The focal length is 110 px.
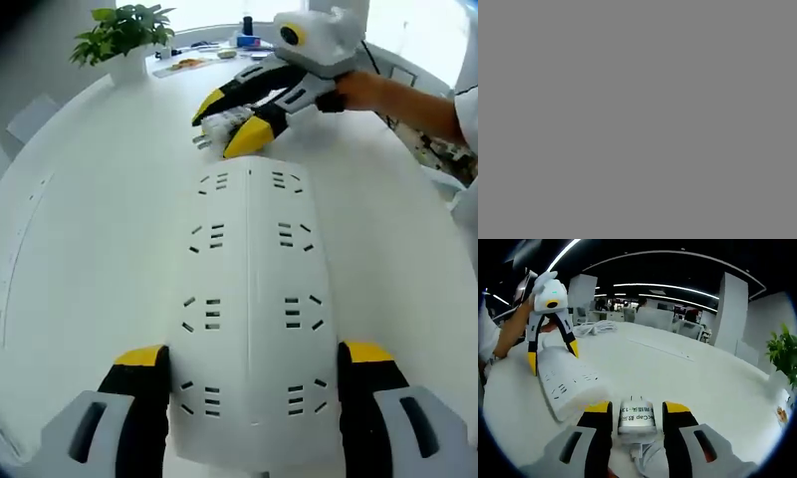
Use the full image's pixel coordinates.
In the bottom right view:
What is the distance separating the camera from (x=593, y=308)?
3.554 metres

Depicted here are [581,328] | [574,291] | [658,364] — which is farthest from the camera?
[574,291]

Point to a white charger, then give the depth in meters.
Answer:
(636, 418), 0.078 meters

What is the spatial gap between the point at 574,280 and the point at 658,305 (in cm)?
420.6

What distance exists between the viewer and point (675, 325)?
5.713 feet

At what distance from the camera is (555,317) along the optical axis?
0.175 metres

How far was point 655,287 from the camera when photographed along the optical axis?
420.2 cm

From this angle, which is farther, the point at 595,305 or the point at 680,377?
the point at 595,305

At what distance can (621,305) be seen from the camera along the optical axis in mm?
4502

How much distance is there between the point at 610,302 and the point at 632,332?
184.12 inches

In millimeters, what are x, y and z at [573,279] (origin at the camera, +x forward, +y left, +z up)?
(3167, 2949, 3673)

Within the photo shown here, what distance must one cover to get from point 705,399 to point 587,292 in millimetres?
5132

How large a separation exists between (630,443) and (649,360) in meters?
0.229

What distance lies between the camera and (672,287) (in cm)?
382.6

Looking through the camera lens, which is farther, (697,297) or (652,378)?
(697,297)

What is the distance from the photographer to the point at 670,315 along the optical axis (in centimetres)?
102.8

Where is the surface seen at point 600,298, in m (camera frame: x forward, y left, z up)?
(4.399, 1.791, 2.983)

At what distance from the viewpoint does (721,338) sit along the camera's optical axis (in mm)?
1872
